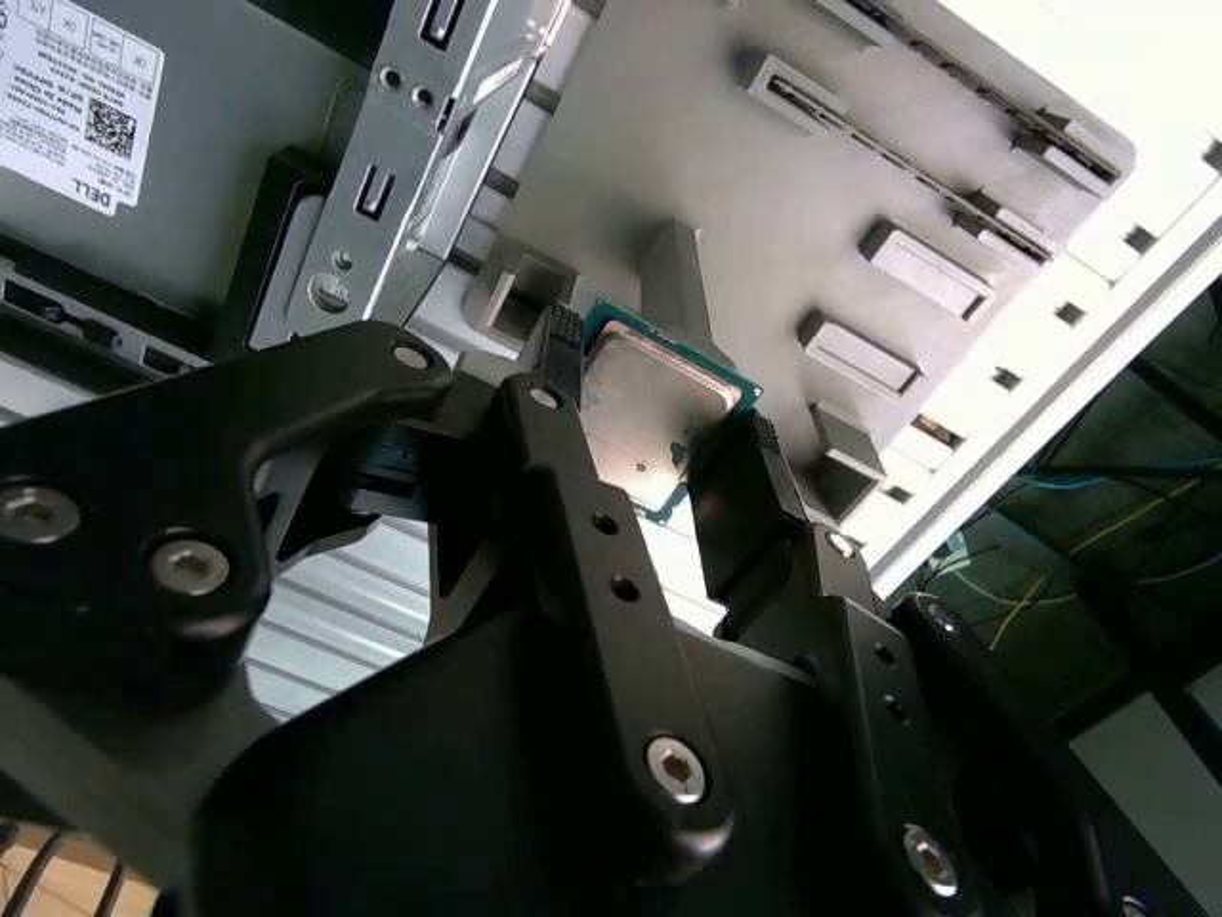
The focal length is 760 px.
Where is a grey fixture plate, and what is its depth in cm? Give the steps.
Position in the image: (655, 134)
Opposite edges: (589, 41), (970, 343)
Size in the image = sqrt((970 - 589)^2 + (343 - 41)^2) = 486 px
Physical size ≈ 21.6 cm
Depth = focal length * physical size / size in the image = 760 * 21.6 / 486 = 33.8 cm
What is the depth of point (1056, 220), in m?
0.321
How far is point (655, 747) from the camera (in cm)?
6.5
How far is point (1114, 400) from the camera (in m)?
1.263
